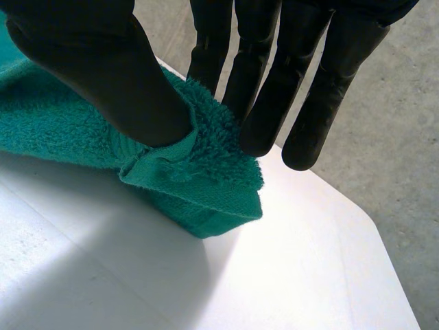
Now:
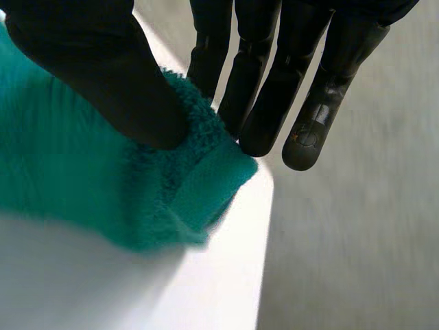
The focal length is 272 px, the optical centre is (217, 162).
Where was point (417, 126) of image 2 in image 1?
out of view
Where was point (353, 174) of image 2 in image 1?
out of view
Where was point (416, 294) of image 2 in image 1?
out of view
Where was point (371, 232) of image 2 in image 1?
out of view
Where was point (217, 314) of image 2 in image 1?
out of view
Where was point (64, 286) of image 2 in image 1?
out of view
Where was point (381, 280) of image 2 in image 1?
out of view
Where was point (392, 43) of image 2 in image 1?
out of view
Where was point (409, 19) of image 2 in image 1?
out of view
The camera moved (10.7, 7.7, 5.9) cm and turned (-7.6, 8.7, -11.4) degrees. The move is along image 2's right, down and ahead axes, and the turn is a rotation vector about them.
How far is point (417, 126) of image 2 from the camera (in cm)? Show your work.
In image 1: out of view, so can't triangulate
Depth ≈ 54.6 cm
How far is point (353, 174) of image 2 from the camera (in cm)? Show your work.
In image 1: out of view, so can't triangulate
Depth ≈ 61.1 cm
